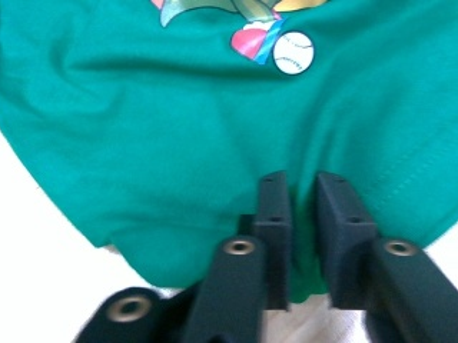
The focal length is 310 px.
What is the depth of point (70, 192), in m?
0.105
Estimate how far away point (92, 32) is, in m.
0.146
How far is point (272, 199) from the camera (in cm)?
8.5
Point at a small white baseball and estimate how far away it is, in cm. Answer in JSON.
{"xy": [294, 53], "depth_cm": 13.0}
